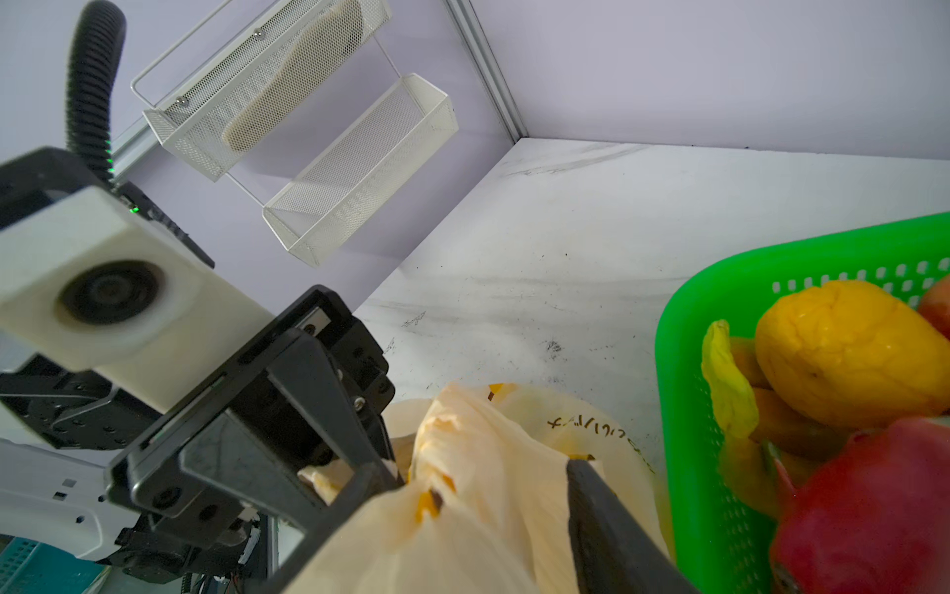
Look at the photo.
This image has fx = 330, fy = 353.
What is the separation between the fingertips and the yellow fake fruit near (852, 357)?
6.9 inches
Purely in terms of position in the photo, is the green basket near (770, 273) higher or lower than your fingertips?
higher
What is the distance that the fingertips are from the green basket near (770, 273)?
8.8 inches
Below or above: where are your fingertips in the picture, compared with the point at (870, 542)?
above
